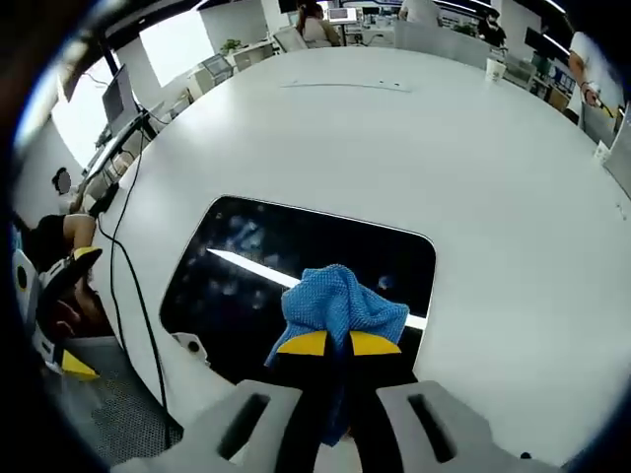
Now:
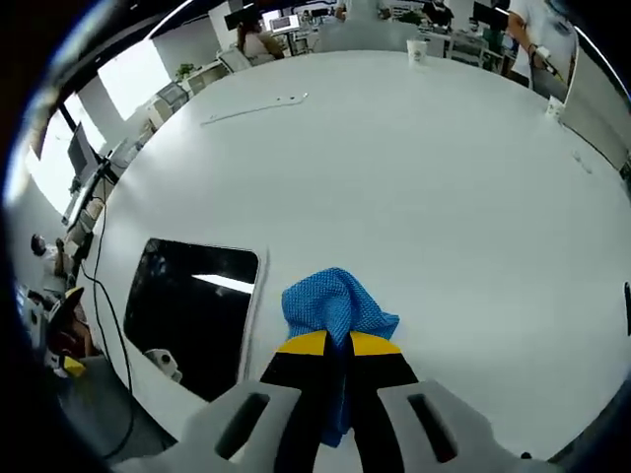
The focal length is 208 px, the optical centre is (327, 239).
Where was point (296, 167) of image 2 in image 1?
[439, 155]
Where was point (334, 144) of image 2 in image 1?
[466, 144]
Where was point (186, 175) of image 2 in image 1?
[278, 131]
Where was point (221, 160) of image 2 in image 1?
[332, 123]
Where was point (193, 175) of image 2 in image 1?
[291, 132]
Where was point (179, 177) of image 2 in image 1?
[266, 132]
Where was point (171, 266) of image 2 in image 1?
[272, 238]
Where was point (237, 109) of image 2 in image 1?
[328, 80]
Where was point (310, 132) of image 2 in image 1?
[436, 124]
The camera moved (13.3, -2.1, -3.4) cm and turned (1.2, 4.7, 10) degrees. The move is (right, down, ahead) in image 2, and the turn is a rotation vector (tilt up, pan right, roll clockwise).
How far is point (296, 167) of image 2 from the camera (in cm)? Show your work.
Same point in image 1: (439, 155)
Lens distortion: too large to triangulate
Depth by eye ≈ 24.6 cm
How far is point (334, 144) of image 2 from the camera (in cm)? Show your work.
Same point in image 1: (466, 144)
Lens distortion: too large to triangulate
Depth by eye ≈ 25.9 cm
